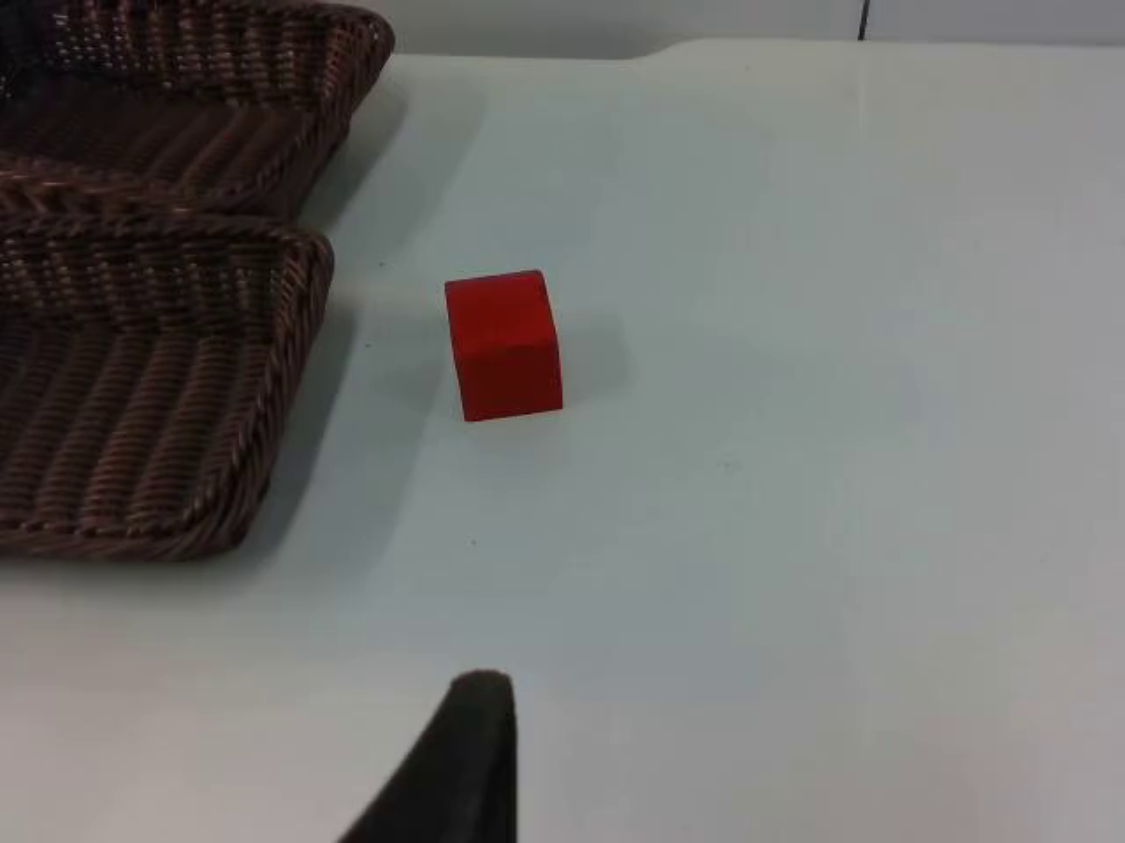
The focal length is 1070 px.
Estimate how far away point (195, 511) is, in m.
0.413
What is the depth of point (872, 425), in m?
0.500
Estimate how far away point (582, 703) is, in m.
0.417
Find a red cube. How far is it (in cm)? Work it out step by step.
Pixel: (505, 346)
Edge pixels: (495, 274), (514, 415)
Size in pixels = √((514 - 495)² + (415 - 274)²) = 142 px
Real size ≈ 6.7 cm
Depth = focal length × real size / size in pixels = 1070 × 6.7 / 142 = 50.5 cm
